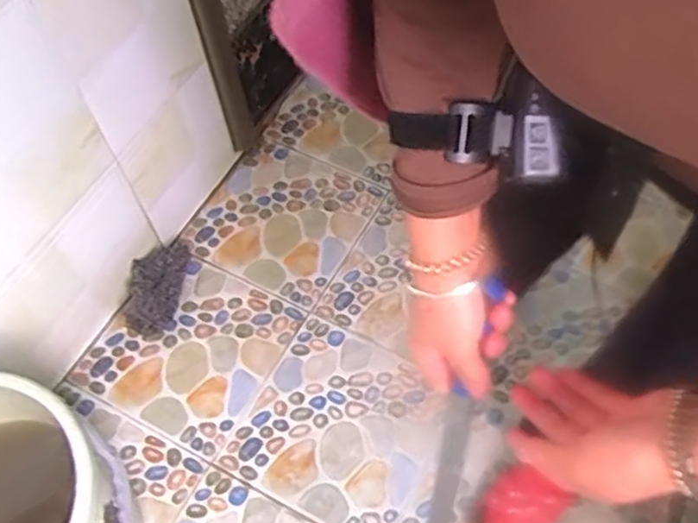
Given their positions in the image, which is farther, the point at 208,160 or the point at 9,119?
the point at 208,160

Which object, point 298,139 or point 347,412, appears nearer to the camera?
point 347,412

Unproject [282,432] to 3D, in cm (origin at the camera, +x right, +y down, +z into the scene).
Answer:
(-10.8, 28.0, 111.1)

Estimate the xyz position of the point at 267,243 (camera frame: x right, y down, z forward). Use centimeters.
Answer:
(-15.2, -3.3, 129.4)

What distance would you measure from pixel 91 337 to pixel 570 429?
954mm

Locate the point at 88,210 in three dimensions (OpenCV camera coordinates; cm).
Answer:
(-39.7, -7.8, 106.9)

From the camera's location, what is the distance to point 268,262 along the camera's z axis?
127.6 centimetres

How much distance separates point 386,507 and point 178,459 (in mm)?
344

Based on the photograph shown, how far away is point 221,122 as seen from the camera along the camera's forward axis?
51.51 inches

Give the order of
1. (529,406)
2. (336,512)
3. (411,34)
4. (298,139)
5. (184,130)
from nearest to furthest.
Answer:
(411,34) < (529,406) < (336,512) < (184,130) < (298,139)

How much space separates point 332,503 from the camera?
1052 mm

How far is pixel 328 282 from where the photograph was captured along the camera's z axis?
4.102 feet

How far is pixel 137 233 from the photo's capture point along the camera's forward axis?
1.204m

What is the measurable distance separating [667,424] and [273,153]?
1.153m

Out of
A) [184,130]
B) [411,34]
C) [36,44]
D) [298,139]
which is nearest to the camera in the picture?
[411,34]

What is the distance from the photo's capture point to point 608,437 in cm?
38.1

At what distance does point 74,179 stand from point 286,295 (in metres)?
0.403

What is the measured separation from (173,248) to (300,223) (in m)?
0.241

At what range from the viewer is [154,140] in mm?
1150

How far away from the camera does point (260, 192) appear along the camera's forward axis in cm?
137.4

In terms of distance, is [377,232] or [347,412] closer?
[347,412]

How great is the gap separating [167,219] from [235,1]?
2.274 ft

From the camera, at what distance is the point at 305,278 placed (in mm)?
1257
